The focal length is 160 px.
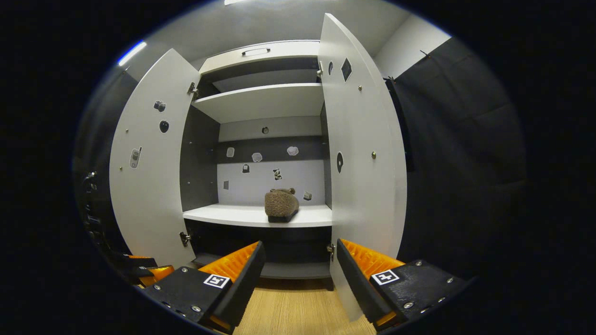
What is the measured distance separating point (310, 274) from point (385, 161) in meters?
0.418

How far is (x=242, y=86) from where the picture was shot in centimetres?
60.4

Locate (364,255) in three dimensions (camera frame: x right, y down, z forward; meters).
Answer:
(0.057, 0.085, 0.099)

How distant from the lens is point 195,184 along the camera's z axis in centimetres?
49.2

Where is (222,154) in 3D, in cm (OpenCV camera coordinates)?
(-37.1, -7.3, 67.6)

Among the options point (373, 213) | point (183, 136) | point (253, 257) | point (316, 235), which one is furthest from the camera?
point (316, 235)

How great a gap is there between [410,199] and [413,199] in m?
0.033

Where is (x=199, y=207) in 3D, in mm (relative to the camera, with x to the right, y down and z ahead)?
(-398, 181, 497)

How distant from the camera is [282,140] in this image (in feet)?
2.221

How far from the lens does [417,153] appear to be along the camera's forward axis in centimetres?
72.5

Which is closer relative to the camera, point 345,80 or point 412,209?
point 345,80

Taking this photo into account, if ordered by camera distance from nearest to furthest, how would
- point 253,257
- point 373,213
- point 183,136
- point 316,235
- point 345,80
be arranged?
point 253,257 → point 373,213 → point 345,80 → point 183,136 → point 316,235

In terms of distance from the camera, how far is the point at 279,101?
53.5 cm

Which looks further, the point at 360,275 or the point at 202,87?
the point at 202,87

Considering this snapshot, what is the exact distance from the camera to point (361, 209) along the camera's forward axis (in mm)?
181

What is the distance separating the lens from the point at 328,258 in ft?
1.405

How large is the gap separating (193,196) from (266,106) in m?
0.500

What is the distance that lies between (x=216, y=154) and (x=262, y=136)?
0.250 meters

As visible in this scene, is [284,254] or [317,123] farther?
[317,123]

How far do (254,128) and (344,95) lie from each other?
545 mm

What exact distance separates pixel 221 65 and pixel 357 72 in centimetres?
56.0

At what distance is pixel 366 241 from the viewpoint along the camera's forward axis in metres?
0.156

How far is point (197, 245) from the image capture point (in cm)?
40.2
